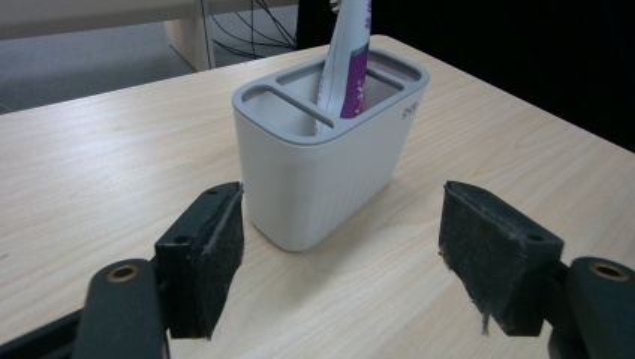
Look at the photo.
Give me the depth of the white holder near (322, 160). Round it. About 19 cm
Is the toothpaste tube near (345, 60) further away from the camera than the spot at (538, 250)? Yep
